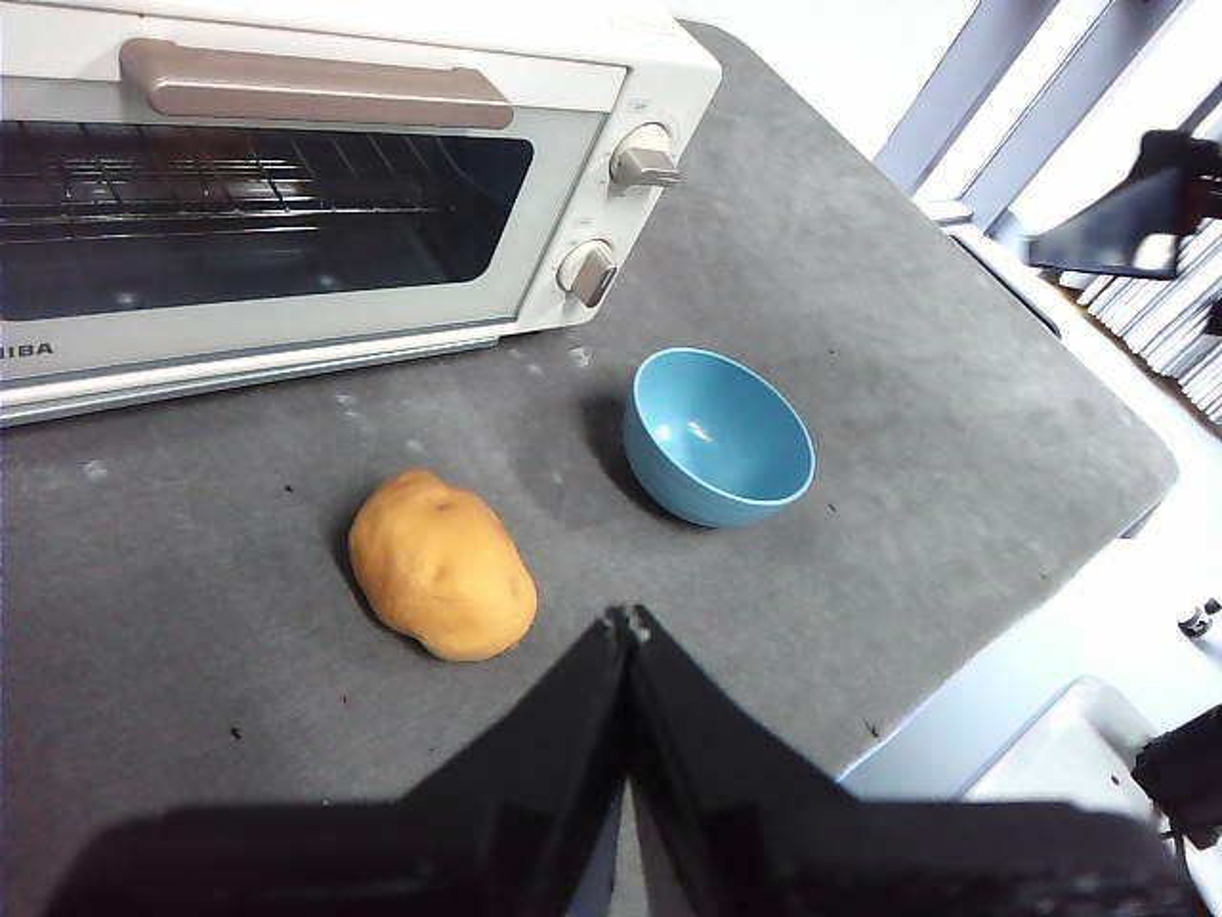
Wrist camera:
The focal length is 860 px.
Q1. Estimate the bowl's real width, not how big it looks in the image. [cm] Format: JSON
A1. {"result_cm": 11.9}

Q2. Estimate the potato's real width, not how big it looks in the image. [cm] Format: JSON
A2. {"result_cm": 6.6}

Q3. Please compare the bowl and the potato and say which is nearer to the camera. Format: JSON
A3. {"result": "potato"}

